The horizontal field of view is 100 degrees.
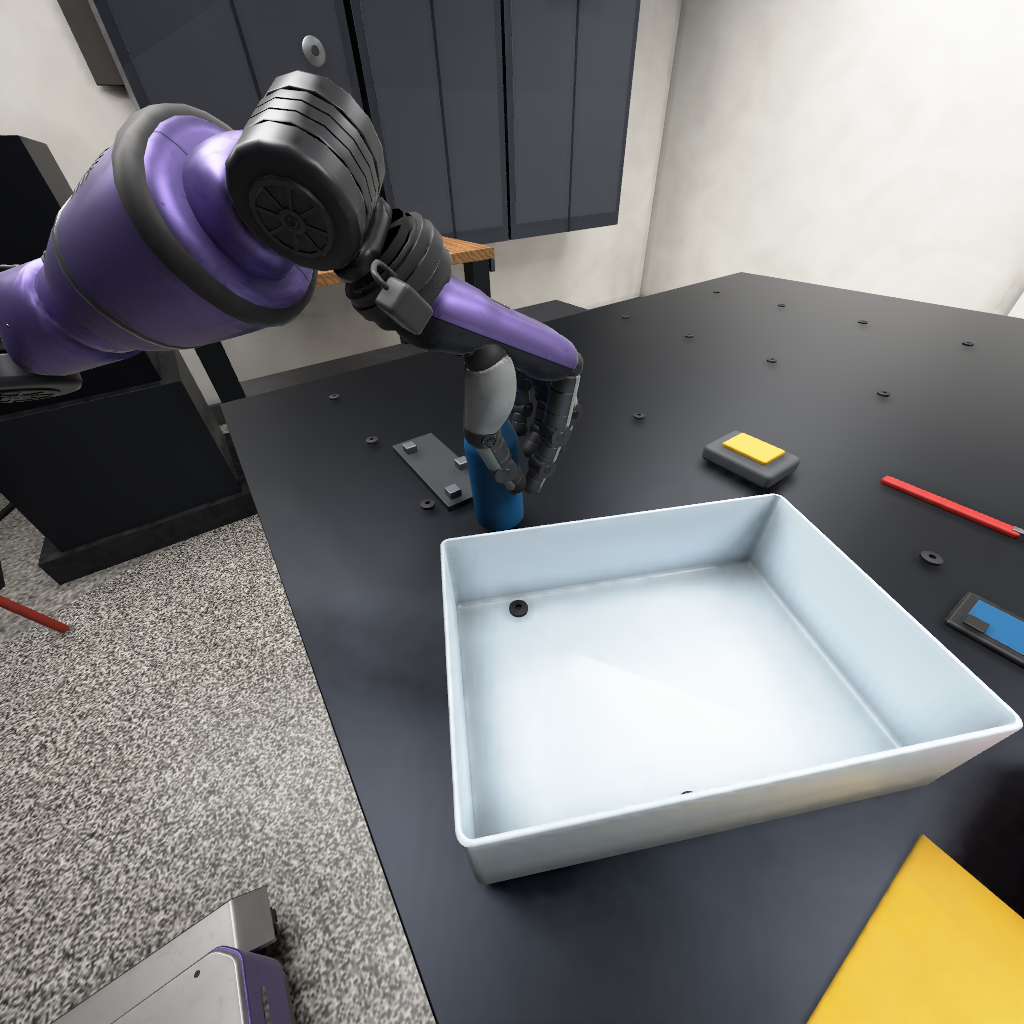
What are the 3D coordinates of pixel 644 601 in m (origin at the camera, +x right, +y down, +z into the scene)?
(0.155, 0.105, 0.498)

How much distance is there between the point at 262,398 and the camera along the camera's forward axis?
981 millimetres

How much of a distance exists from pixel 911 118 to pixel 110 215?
3.798 meters

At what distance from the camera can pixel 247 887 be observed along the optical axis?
97.1cm

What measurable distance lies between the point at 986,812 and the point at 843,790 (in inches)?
5.57

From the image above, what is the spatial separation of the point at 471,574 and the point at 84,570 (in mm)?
2116

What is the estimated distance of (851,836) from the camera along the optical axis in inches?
12.85

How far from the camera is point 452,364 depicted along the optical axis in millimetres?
1101

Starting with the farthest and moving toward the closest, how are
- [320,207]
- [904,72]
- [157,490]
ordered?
1. [904,72]
2. [157,490]
3. [320,207]

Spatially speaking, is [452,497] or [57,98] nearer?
[452,497]

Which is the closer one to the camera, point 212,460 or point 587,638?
point 587,638

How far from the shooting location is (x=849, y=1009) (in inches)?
10.20

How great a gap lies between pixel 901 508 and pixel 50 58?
128.06 inches

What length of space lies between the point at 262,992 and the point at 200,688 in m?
0.891

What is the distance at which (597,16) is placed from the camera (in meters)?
2.301

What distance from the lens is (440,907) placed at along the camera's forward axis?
304 mm

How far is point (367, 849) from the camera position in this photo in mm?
1017

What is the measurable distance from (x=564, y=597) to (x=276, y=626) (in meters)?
1.392

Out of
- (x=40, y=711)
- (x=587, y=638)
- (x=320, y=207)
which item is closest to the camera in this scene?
(x=320, y=207)

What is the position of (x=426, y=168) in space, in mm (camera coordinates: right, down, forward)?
(-446, -1792, 2216)

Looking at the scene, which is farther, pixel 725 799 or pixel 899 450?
pixel 899 450

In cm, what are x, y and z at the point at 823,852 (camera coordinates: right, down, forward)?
(23.4, 25.6, 32.0)

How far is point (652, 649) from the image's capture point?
450 millimetres
